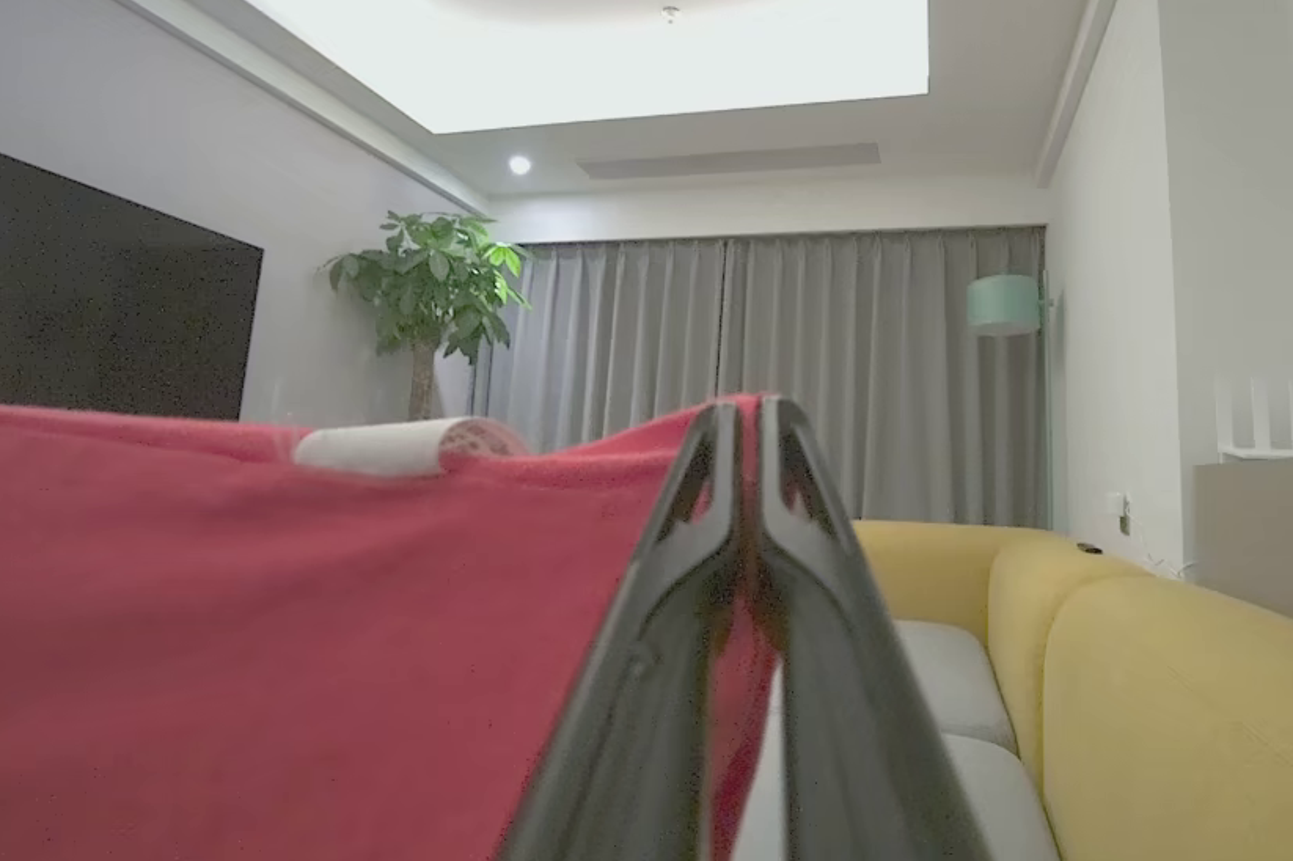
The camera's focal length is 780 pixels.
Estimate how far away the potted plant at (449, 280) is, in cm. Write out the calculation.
True size ≈ 67.6 cm
Edges: (378, 340), (496, 241)
Size in pixels = √((496 - 378)² + (340 - 241)²) = 154 px
Distance from the camera = focal length · true size / size in pixels = 780 · 67.6 / 154 = 342.4 cm
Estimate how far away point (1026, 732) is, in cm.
152.7
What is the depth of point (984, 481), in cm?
354.6
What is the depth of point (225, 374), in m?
2.63
